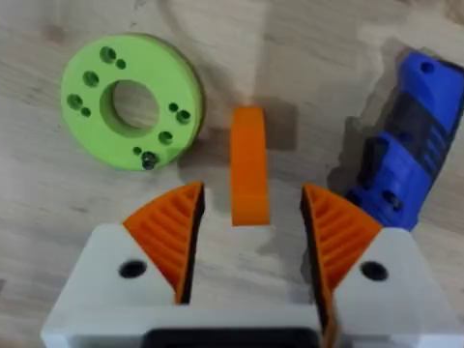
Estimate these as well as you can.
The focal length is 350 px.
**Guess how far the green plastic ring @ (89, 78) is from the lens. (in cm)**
Roughly 22.3 cm.

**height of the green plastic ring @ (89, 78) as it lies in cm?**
Roughly 2.2 cm.

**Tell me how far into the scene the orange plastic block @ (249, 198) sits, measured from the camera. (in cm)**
Roughly 18.1 cm.

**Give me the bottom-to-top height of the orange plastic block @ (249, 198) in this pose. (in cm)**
Roughly 8.9 cm.

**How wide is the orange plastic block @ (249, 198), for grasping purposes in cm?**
Roughly 1.9 cm.

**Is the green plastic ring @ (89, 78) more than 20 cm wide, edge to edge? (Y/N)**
N.

